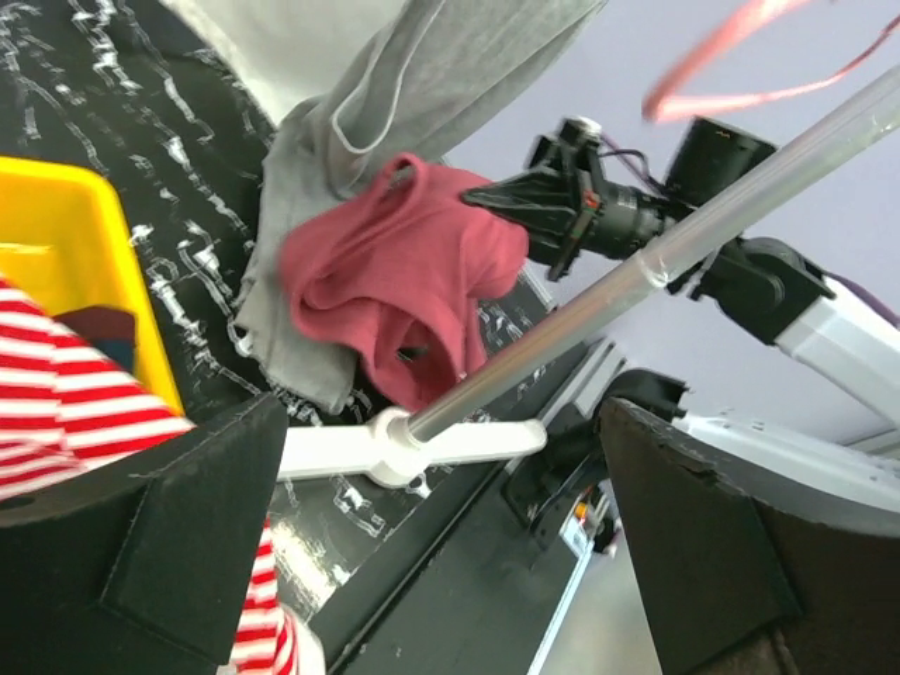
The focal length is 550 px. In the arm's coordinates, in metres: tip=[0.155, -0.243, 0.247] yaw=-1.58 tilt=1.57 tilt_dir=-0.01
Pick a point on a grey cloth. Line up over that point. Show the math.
Grey cloth: pixel (436, 73)
Going straight down, the gripper lands at: (153, 602)
Error right in the picture: about 0.024 m
Error up in the picture: about 0.330 m
Picture right, in the arm's axes = (cos(yaw), sin(yaw)) = (cos(-1.58), sin(-1.58)) = (-0.009, -1.000)
Picture up, in the arm's axes = (-sin(yaw), cos(yaw)) = (1.000, -0.009)
Move = error right * picture right + error up * picture up = 0.024 * (-0.009, -1.000) + 0.330 * (1.000, -0.009) = (0.330, -0.027) m
New position = tip + move = (0.155, -0.243) + (0.330, -0.027) = (0.485, -0.270) m
Distance to move = sqrt(0.330^2 + (-0.027)^2) = 0.331 m
Lined up before the move (within 0.02 m)? 0.331 >= 0.02, so no
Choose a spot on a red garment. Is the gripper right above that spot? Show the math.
Red garment: pixel (388, 273)
Going straight down, the gripper lands at: (153, 602)
Error right in the picture: about 0.057 m
Error up in the picture: about 0.210 m
Picture right, in the arm's axes = (cos(yaw), sin(yaw)) = (cos(-1.58), sin(-1.58)) = (-0.009, -1.000)
Picture up, in the arm's axes = (-sin(yaw), cos(yaw)) = (1.000, -0.009)
Move = error right * picture right + error up * picture up = 0.057 * (-0.009, -1.000) + 0.210 * (1.000, -0.009) = (0.209, -0.059) m
New position = tip + move = (0.155, -0.243) + (0.209, -0.059) = (0.364, -0.302) m
Distance to move = sqrt(0.209^2 + (-0.059)^2) = 0.217 m
Lined up (within 0.02 m)? 0.217 >= 0.02, so no
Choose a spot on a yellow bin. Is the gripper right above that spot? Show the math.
Yellow bin: pixel (66, 253)
Going straight down, the gripper lands at: (153, 602)
Error right in the picture: about -0.121 m
Error up in the picture: about 0.177 m
Picture right, in the arm's axes = (cos(yaw), sin(yaw)) = (cos(-1.58), sin(-1.58)) = (-0.009, -1.000)
Picture up, in the arm's axes = (-sin(yaw), cos(yaw)) = (1.000, -0.009)
Move = error right * picture right + error up * picture up = -0.121 * (-0.009, -1.000) + 0.177 * (1.000, -0.009) = (0.178, 0.119) m
New position = tip + move = (0.155, -0.243) + (0.178, 0.119) = (0.333, -0.124) m
Distance to move = sqrt(0.178^2 + 0.119^2) = 0.214 m
Lined up (within 0.02 m)? 0.214 >= 0.02, so no
